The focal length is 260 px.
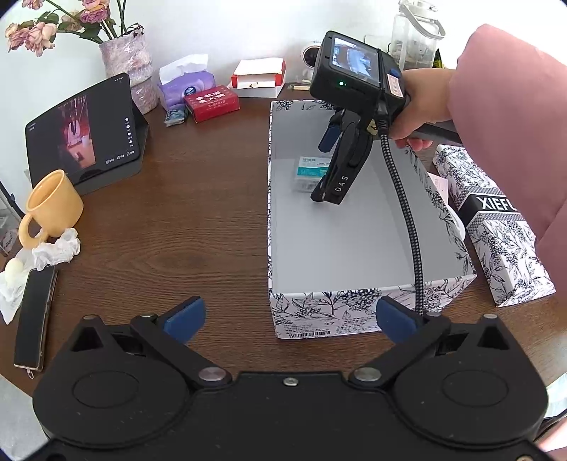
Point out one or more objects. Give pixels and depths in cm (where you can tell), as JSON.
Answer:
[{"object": "pink sleeve", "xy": [502, 106]}, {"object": "dark brown wooden tabletop", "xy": [184, 227], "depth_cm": 32.4}, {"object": "propped black tablet", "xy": [83, 131], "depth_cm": 37.4}, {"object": "floral box lid", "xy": [496, 227], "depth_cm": 26.6}, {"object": "red rectangular box", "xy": [213, 103], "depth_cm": 49.1}, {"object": "purple tissue pack", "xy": [188, 89], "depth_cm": 52.4}]

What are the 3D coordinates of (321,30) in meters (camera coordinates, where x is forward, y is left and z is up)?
(0.526, -0.083, 0.518)

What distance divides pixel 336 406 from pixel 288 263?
237 millimetres

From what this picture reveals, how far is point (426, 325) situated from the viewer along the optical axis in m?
0.080

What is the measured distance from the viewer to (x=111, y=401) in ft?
0.132

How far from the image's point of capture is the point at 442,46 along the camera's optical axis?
0.513 m

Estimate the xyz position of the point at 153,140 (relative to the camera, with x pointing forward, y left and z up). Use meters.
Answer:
(0.470, 0.280, 0.190)

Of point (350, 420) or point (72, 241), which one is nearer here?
point (350, 420)

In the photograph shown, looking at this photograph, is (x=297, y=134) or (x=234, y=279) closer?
(x=234, y=279)

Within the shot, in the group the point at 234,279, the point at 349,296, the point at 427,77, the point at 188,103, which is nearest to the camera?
the point at 349,296

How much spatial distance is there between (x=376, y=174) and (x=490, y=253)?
197mm

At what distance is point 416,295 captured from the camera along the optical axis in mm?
161

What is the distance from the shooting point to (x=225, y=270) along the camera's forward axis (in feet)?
0.934

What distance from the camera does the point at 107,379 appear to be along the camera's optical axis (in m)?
0.047

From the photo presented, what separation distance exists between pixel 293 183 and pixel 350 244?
0.399 feet

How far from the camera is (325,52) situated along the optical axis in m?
0.174

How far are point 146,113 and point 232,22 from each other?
326 mm

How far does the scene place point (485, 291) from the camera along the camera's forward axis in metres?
0.253
